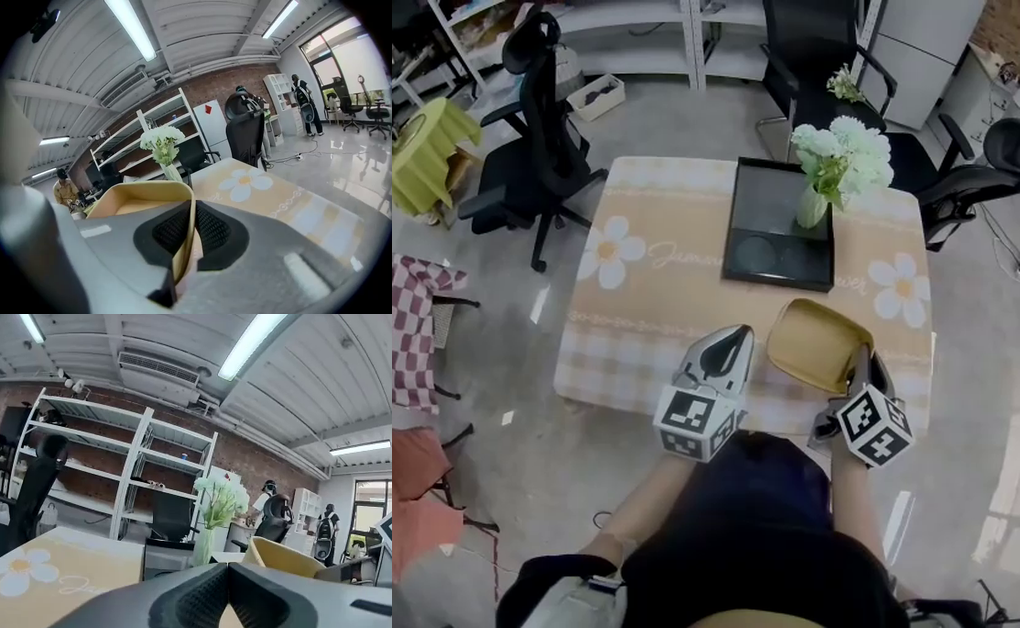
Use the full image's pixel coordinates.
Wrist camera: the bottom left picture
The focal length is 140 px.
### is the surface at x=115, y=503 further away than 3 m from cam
no

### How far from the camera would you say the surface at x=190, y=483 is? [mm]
2490 mm

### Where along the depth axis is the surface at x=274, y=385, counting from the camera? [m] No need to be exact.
1.77 m

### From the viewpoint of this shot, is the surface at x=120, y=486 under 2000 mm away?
yes

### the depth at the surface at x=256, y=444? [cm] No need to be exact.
297 cm

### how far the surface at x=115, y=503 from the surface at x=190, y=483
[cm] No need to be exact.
127 cm

